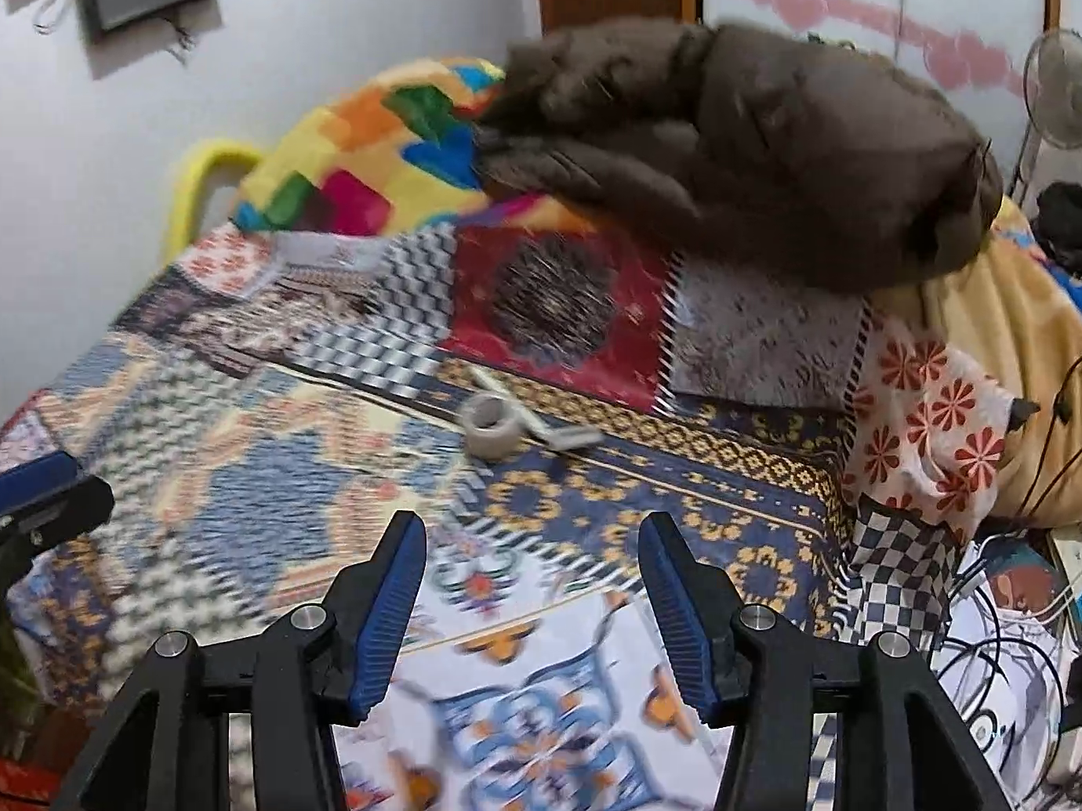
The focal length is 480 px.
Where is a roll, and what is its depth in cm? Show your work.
Position in the image: (491, 421)
Edge pixels: (482, 392), (500, 459)
Span in the image = sqrt((500 - 482)^2 + (459 - 392)^2) = 69 px
Real span: about 4.4 cm
Distance = focal length * real span / span in the image = 480 * 4.4 / 69 = 30.6 cm
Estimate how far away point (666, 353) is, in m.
0.363
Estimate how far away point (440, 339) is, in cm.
45.3
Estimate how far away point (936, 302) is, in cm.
29.4
